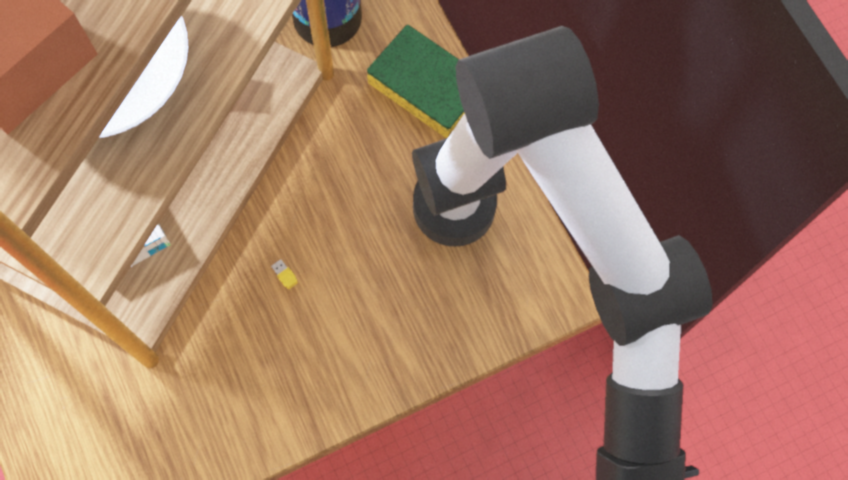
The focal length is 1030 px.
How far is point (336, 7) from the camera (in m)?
1.043
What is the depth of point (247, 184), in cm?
104.3
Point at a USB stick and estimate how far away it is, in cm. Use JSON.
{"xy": [284, 274], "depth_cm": 102.2}
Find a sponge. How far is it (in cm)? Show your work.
Pixel: (419, 79)
Edge pixels: (404, 108), (445, 50)
Apparent size = √((445 − 404)² + (108 − 50)²) = 71 px
Physical size ≈ 7.6 cm
Depth = focal length × physical size / apparent size = 1030 × 7.6 / 71 = 110.3 cm
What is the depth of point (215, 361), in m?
1.003
